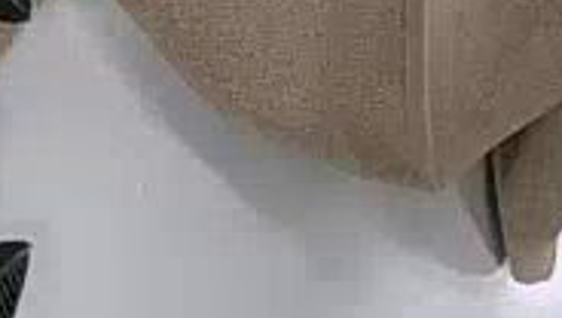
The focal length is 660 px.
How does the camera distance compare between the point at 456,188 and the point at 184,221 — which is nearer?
the point at 184,221

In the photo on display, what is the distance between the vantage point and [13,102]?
8.10 inches

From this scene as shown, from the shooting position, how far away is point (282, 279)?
0.971ft

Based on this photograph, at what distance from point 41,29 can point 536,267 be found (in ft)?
1.16

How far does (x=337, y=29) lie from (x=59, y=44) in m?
0.11

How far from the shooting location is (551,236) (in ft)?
1.40

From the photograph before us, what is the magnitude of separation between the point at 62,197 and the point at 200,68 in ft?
0.24

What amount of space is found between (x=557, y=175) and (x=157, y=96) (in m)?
0.26

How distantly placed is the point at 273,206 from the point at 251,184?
16mm

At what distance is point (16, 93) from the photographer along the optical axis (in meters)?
0.21

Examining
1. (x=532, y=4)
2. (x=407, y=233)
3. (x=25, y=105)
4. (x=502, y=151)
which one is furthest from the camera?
(x=502, y=151)

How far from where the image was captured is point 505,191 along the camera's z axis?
0.42 m

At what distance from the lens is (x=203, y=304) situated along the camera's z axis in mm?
264

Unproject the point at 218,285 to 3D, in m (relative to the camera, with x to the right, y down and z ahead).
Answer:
(-0.026, 0.051, 0.270)

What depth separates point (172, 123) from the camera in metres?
0.25

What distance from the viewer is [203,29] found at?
25.1cm

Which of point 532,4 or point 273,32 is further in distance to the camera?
point 532,4

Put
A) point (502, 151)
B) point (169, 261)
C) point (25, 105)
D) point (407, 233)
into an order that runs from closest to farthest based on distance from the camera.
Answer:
point (25, 105) < point (169, 261) < point (407, 233) < point (502, 151)

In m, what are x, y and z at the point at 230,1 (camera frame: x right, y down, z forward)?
(-0.020, -0.062, 0.256)

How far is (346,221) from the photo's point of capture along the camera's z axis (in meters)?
0.33

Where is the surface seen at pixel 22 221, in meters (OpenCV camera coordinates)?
(-0.083, 0.020, 0.210)

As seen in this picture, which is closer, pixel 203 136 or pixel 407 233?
pixel 203 136

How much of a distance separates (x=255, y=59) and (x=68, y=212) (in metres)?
0.09
